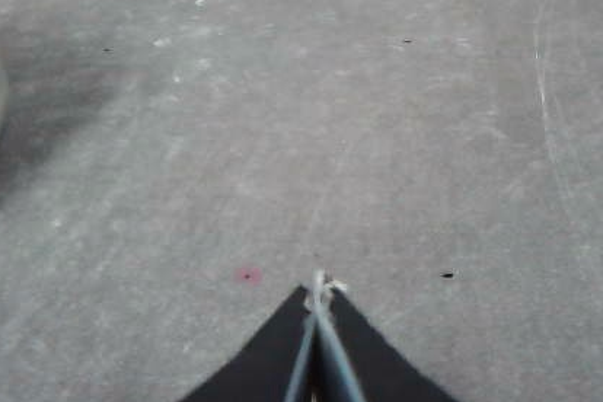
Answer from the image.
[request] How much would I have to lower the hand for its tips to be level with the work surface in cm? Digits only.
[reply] 10.8
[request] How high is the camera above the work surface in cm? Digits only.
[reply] 20.8
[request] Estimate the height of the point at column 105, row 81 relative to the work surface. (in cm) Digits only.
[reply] 0.0
